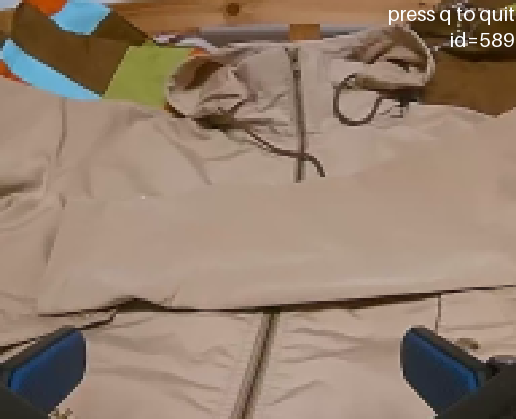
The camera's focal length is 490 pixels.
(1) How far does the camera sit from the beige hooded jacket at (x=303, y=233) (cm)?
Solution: 41.1
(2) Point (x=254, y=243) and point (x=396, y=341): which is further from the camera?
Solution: point (x=254, y=243)
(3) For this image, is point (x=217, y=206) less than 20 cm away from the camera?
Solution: no
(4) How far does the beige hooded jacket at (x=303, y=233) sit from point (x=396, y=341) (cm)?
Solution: 15.2
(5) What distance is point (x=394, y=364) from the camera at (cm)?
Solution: 25.9
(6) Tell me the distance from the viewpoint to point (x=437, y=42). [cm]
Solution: 64.0
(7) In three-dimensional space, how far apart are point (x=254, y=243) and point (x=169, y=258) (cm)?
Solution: 7.1
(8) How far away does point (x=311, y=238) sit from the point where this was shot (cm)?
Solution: 40.3
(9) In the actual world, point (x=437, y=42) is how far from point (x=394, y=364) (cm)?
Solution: 53.3
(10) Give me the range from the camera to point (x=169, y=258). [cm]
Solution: 37.5
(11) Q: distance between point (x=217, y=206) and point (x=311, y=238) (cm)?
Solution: 9.5
